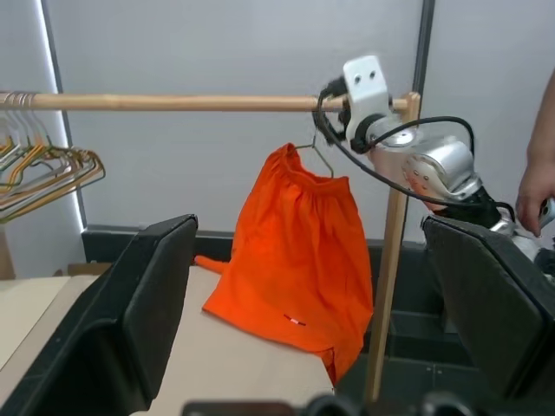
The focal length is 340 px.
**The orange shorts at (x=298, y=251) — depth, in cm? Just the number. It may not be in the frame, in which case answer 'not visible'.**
59.0

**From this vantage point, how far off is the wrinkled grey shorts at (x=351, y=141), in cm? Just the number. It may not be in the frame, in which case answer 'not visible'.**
not visible

